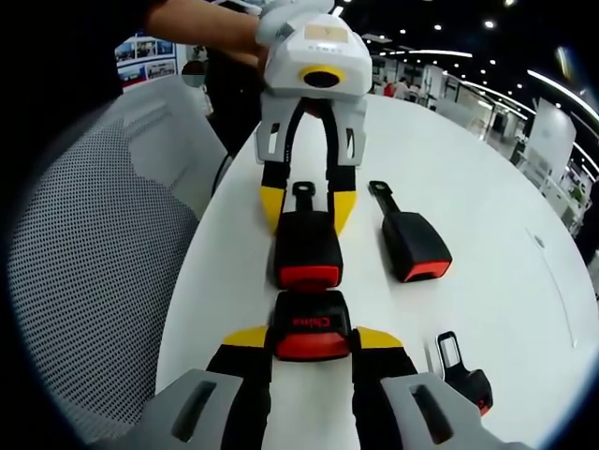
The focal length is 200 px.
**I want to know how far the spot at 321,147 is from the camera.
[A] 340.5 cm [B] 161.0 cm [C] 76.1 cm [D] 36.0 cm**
D

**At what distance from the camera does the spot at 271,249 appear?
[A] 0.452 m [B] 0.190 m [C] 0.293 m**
B

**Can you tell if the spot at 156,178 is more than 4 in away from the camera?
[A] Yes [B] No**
A

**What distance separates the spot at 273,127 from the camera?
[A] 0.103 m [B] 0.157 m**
B

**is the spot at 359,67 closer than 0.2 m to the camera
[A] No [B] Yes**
B

